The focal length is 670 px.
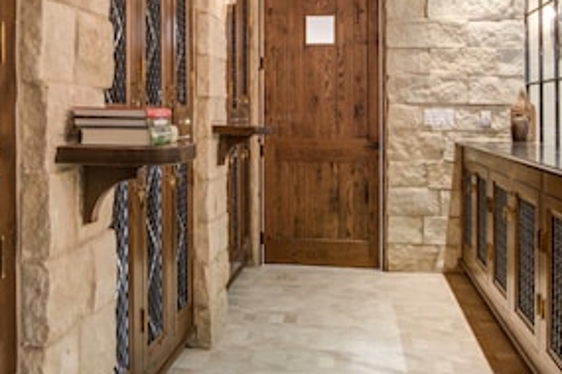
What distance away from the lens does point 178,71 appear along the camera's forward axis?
3.17m

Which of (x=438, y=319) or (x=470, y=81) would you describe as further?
(x=470, y=81)

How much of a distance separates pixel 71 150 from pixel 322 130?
357 centimetres

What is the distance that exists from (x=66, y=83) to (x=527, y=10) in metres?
4.03

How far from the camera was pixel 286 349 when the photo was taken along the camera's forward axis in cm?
346

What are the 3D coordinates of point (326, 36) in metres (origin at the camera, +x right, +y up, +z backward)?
(0.35, 1.17, -5.08)

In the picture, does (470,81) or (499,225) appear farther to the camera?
(470,81)

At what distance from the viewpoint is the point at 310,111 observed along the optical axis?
5169mm

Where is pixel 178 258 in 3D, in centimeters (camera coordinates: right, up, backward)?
(-50, -34, -328)

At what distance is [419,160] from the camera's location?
5.03 m

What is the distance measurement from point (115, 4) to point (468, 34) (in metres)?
3.31

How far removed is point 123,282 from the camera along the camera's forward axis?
252 cm

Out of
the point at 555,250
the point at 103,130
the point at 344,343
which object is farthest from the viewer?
the point at 344,343

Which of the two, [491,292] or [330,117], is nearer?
[491,292]

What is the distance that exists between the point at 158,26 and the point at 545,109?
2921 mm

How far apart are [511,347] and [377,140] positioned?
2012mm

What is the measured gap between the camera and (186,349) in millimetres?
3457

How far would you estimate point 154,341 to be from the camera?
9.59 feet

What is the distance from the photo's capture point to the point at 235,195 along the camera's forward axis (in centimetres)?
480

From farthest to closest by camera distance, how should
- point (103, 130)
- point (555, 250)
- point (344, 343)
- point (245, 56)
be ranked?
point (245, 56), point (344, 343), point (555, 250), point (103, 130)

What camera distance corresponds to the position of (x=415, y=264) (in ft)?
16.7

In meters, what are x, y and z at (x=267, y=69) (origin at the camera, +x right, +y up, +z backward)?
(-0.11, 0.93, -5.17)

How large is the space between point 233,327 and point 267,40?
234 centimetres
